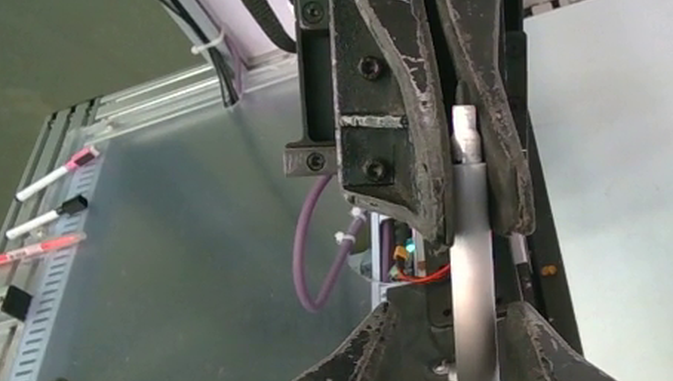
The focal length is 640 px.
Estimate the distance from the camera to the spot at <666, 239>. 43.1 centimetres.
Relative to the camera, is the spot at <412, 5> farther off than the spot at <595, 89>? No.
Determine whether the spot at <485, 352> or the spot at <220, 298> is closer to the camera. The spot at <485, 352>.
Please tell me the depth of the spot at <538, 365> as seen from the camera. 9.6 centimetres.
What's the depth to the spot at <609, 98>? 53.4 centimetres.
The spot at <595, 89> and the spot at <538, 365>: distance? 50.7 centimetres.
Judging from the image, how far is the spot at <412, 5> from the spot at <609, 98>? 43.6 centimetres.
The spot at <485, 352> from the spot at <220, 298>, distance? 48.1 centimetres.
